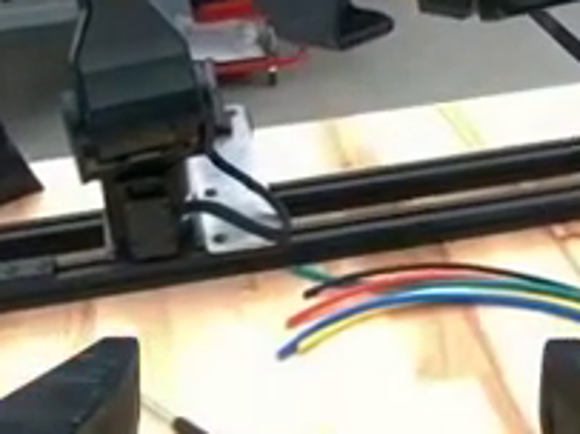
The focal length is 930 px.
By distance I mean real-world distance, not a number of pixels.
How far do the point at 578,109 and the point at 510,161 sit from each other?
0.12 meters

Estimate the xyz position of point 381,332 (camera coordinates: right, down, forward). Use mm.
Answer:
(54, 69, 555)

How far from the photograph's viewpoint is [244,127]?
0.72 m

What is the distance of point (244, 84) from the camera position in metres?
2.71

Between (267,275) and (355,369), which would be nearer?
(355,369)

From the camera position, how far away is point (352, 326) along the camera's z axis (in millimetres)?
561

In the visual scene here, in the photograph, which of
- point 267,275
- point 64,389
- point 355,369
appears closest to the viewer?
point 64,389

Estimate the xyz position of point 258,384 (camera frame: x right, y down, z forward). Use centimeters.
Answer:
(-1.9, 9.5, 52.7)

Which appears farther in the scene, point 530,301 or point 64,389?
point 530,301

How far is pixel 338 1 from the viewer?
0.17 m

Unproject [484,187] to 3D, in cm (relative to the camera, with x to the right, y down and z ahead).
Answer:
(13.7, -2.1, 66.0)

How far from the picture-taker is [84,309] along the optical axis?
58.8cm

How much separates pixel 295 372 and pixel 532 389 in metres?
0.13

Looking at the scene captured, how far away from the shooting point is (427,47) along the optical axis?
9.309ft

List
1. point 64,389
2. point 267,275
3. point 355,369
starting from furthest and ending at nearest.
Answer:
point 267,275, point 355,369, point 64,389

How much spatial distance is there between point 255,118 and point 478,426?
2079 millimetres

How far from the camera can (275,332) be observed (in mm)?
560

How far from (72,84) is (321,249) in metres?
0.20

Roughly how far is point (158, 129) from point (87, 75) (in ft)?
0.17

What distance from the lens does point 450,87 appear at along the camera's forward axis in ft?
8.56

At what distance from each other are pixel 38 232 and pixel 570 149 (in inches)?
14.96

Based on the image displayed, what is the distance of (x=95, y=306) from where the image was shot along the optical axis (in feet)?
1.94
